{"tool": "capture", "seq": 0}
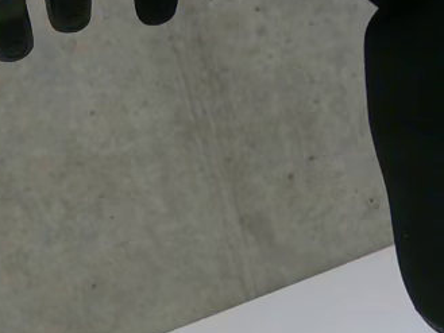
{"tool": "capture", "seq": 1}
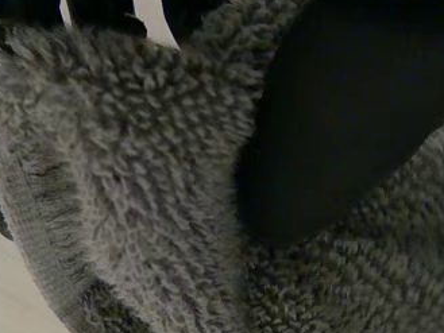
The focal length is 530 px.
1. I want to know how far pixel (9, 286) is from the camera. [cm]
48.4 centimetres.
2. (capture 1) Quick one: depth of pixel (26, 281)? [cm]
49.1 centimetres.
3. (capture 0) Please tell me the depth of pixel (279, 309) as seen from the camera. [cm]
70.8 centimetres.
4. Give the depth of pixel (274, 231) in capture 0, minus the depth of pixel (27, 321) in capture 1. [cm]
27.4 centimetres.
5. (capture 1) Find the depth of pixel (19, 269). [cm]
49.0 centimetres.
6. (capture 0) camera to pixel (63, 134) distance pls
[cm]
66.4 centimetres.
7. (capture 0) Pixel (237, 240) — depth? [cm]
74.6 centimetres.
